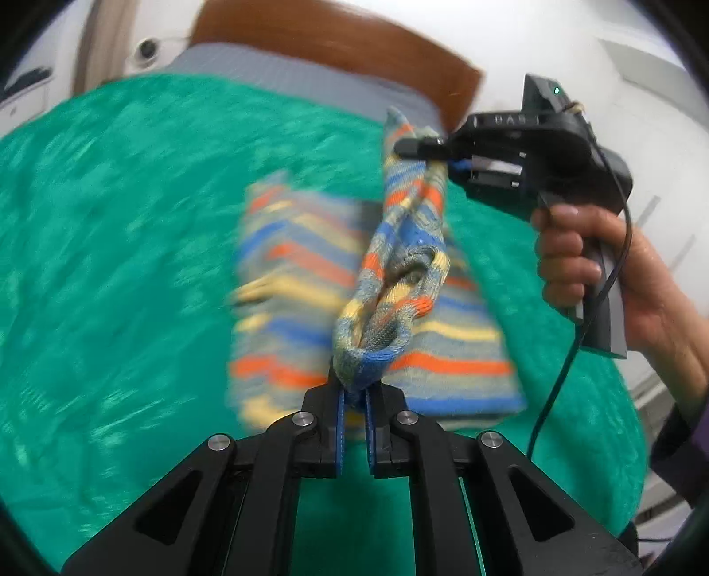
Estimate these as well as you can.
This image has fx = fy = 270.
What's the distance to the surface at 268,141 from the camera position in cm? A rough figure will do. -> 33 centimeters
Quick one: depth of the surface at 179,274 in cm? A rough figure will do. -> 15 centimeters
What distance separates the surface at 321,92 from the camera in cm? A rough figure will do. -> 91 centimeters
